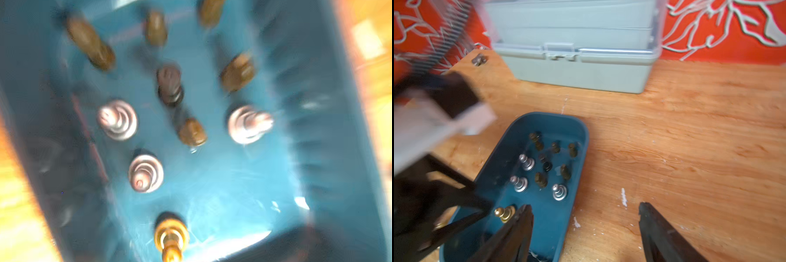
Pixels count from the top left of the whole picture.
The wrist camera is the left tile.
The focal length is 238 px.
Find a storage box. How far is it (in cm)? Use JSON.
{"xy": [322, 161], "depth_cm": 15.7}
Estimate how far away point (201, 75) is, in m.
0.18
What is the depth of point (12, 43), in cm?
12.2
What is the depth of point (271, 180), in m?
0.19
